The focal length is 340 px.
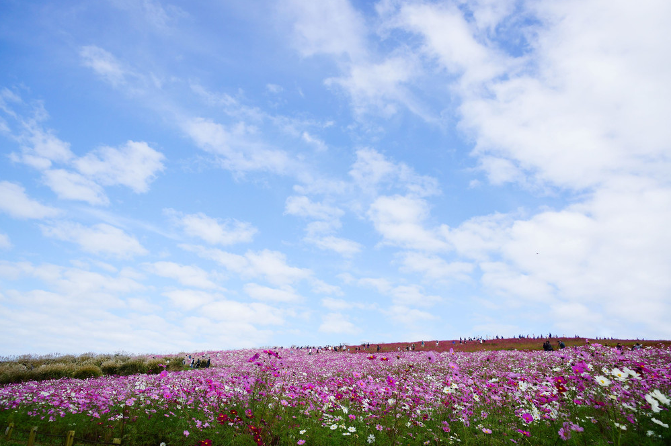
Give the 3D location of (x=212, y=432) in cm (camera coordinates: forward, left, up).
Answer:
(662, 241, -416)

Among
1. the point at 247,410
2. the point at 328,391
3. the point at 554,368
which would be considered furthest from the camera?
the point at 554,368

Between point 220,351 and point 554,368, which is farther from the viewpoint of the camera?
point 220,351

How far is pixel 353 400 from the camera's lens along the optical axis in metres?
7.70

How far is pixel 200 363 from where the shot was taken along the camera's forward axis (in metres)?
25.0

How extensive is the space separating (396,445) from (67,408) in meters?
9.36

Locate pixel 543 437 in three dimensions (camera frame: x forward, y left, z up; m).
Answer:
(5.53, -3.41, -3.55)

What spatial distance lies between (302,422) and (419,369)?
11.1m

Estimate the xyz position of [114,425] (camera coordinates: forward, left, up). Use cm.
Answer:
(786, 515, -477)

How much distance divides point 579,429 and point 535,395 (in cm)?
231

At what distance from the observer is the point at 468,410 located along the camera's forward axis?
7.11m

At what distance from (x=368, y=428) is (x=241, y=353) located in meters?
34.0

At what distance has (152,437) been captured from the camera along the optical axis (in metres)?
7.04

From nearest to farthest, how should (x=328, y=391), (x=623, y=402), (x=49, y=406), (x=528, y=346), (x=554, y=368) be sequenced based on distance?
(x=623, y=402)
(x=328, y=391)
(x=49, y=406)
(x=554, y=368)
(x=528, y=346)

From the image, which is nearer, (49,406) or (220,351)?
(49,406)

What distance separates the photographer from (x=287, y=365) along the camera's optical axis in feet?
59.9

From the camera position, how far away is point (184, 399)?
780 cm

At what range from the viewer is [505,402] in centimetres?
740

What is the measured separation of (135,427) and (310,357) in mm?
23939

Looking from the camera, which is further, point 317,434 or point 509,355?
point 509,355

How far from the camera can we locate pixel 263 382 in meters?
7.04

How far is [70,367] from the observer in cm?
1852

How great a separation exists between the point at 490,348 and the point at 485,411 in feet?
94.6
